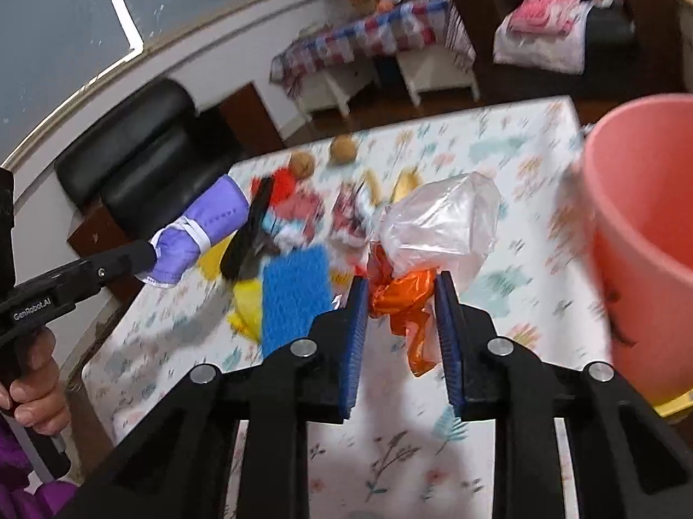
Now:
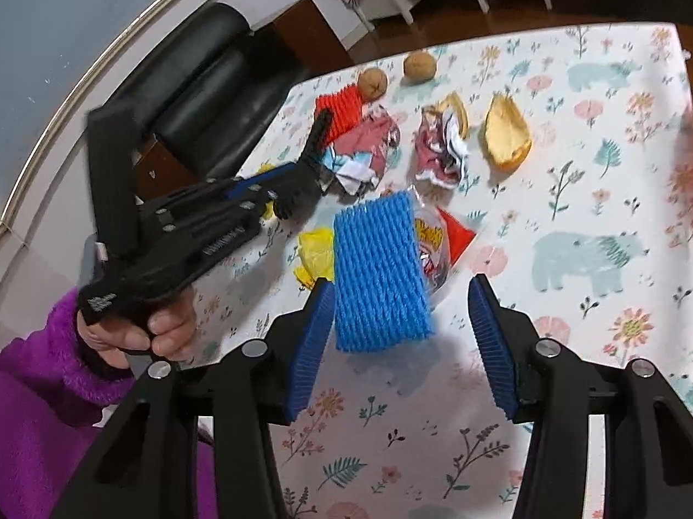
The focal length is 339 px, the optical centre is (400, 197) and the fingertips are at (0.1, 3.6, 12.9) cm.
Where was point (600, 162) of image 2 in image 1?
[490, 217]
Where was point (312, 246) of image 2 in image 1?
[244, 295]
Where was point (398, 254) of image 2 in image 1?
[315, 294]
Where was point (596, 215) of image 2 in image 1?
[485, 257]
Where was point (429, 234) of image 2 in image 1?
[341, 279]
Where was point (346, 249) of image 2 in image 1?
[273, 294]
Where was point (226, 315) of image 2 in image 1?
[164, 360]
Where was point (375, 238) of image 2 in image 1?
[296, 284]
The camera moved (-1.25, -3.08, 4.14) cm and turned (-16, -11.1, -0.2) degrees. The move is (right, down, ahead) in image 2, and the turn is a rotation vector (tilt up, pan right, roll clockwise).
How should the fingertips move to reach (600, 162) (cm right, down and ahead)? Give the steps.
Match in image 1: (490, 217)
Lens distortion: too large to triangulate
Depth by eye ≈ 19.1 cm
Right of the camera ≈ 13.0 cm
Down from the camera ≈ -2.3 cm
Offset = (right, down, depth) - fingertips = (13.0, -2.3, 19.1) - (0.1, 3.6, 12.9) = (12.9, -5.9, 6.2) cm
Between the fingers? no
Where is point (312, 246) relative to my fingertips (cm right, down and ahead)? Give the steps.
Match in image 1: (244, 295)
Lens distortion: too large to triangulate
Depth by eye ≈ 23.3 cm
Right of the camera ≈ -6.3 cm
Down from the camera ≈ 3.4 cm
Offset = (right, down, depth) - fingertips = (-6.3, 3.4, 23.3) - (0.1, 3.6, 12.9) = (-6.4, -0.2, 10.4) cm
Between the fingers? no
